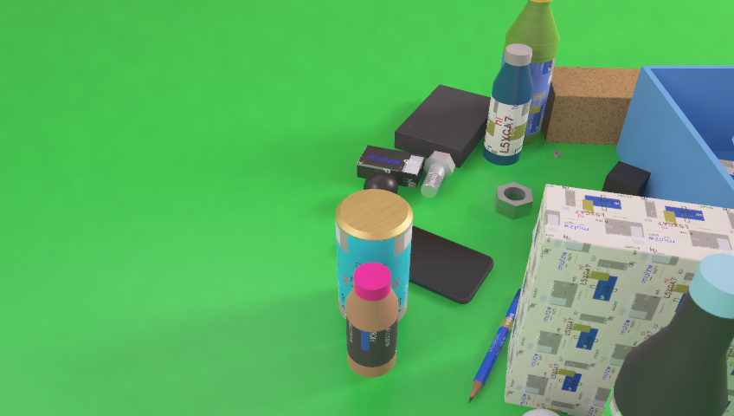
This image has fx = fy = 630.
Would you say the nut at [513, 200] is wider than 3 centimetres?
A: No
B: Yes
B

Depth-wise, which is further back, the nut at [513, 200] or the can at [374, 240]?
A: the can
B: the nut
B

